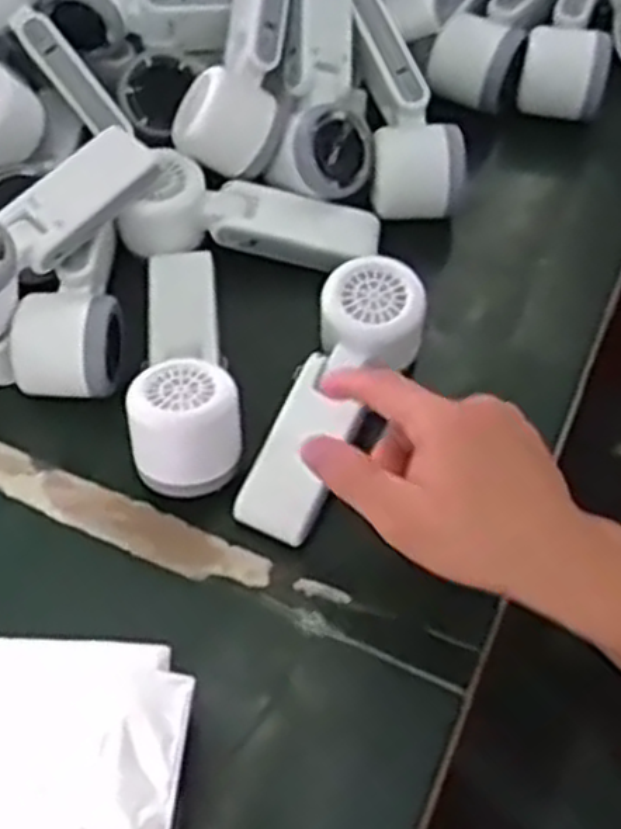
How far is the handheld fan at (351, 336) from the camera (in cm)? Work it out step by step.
Edges: (396, 259), (278, 542)
Physical size ≈ 16.7 cm
Size in pixels = √((396 − 278)² + (542 − 259)²) = 307 px
Focal length ≈ 990 px
Depth = focal length × physical size / size in pixels = 990 × 16.7 / 307 = 53.9 cm
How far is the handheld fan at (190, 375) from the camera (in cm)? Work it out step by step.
Edges: (158, 255), (196, 497)
Physical size ≈ 13.9 cm
Size in pixels = √((196 − 158)² + (497 − 255)²) = 245 px
Depth = focal length × physical size / size in pixels = 990 × 13.9 / 245 = 56.2 cm
